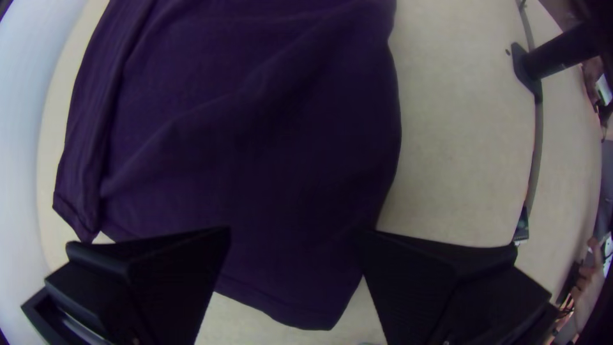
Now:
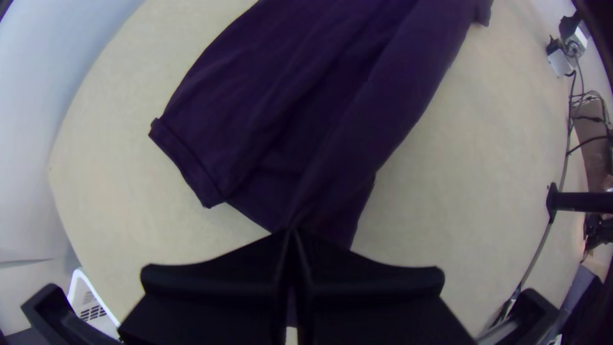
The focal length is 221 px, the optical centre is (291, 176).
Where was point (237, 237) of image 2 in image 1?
hidden
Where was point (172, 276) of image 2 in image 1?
on the gripper
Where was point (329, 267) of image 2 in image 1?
on the gripper
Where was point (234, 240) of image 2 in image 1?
hidden
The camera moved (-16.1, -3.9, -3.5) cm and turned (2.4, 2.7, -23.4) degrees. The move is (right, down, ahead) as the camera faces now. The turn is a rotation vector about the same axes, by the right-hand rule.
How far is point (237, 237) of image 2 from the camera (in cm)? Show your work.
In image 1: hidden, so can't triangulate
Estimated depth ≈ 19.5 cm
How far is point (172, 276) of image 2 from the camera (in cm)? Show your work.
In image 1: it moves with the camera, so can't triangulate
Estimated depth ≈ 4.0 cm
